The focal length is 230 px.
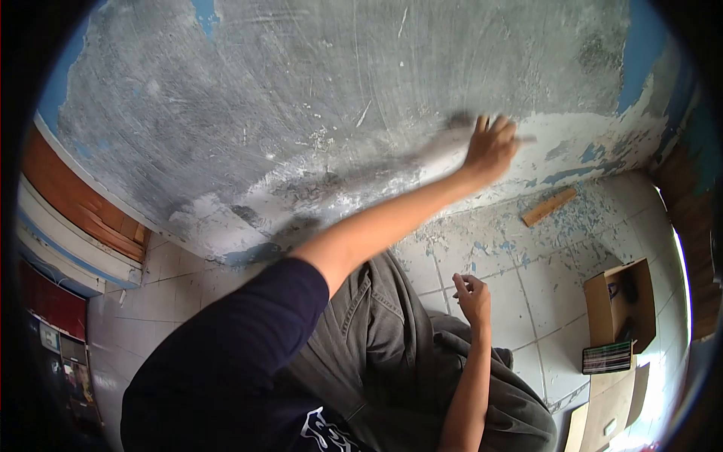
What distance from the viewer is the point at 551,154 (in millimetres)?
430

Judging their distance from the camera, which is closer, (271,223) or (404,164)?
(404,164)

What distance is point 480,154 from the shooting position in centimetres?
30.1

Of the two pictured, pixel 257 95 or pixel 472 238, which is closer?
pixel 257 95

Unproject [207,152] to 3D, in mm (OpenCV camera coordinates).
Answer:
(-265, -122, 286)

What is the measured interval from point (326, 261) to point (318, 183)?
0.732ft

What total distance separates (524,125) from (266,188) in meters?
0.51

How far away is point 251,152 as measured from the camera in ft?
1.04

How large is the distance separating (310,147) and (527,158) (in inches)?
18.33

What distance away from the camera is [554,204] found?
1.845ft

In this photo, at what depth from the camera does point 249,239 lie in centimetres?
55.5

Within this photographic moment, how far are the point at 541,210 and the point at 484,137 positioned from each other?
44.3cm

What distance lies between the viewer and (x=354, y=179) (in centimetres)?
43.1

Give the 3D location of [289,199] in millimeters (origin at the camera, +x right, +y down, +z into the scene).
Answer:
(-169, -59, 444)

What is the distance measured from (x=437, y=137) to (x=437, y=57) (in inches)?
6.03

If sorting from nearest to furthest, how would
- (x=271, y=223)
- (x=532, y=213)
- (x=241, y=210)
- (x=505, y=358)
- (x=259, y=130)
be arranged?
(x=259, y=130) → (x=505, y=358) → (x=241, y=210) → (x=271, y=223) → (x=532, y=213)

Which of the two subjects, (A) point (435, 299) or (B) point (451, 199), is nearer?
(B) point (451, 199)

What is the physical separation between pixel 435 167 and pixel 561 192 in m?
0.51

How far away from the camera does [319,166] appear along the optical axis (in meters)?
0.38

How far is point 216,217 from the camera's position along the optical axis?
1.444 ft

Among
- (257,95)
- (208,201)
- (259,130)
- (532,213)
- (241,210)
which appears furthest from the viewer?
(532,213)

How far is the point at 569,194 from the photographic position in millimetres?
559

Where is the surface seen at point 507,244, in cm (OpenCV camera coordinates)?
(35.8, 4.1, 54.9)
